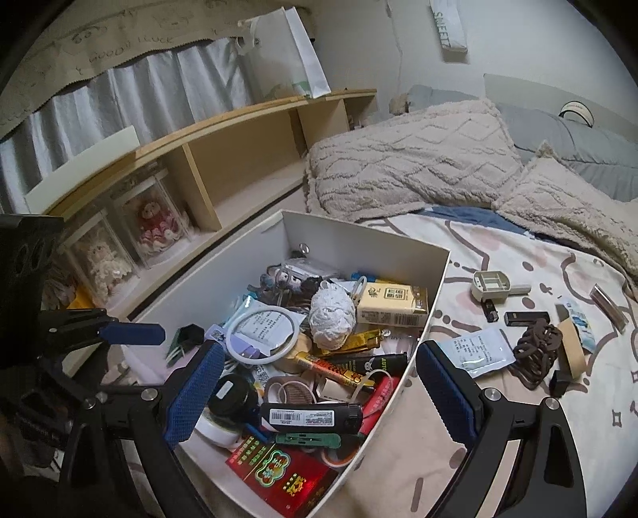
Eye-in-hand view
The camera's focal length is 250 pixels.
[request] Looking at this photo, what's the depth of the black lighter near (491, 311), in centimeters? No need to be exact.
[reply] Roughly 29 centimeters from the viewpoint.
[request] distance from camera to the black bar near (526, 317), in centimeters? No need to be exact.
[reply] It's 26 centimeters away.
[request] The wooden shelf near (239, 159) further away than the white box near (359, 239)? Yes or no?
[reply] yes
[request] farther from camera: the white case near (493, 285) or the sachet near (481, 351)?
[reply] The white case is further.
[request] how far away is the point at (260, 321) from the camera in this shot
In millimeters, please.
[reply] It's about 274 millimeters away.
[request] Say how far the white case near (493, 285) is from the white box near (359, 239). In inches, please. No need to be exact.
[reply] Around 8 inches, point to point.
